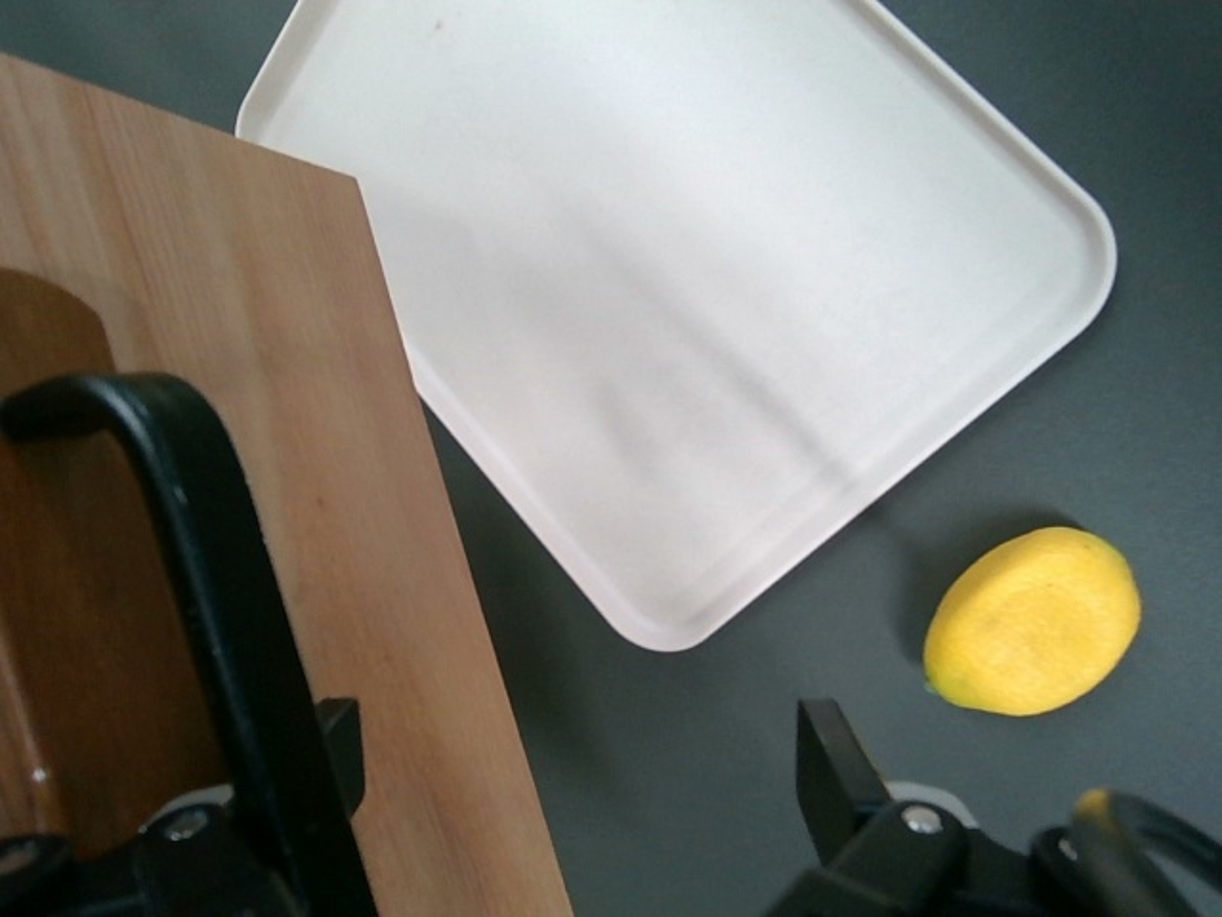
Locate a lemon and estimate the distance from the camera (inches).
<1032, 621>, 10.7 inches
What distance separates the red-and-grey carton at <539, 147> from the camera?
The camera can't see the red-and-grey carton from here.
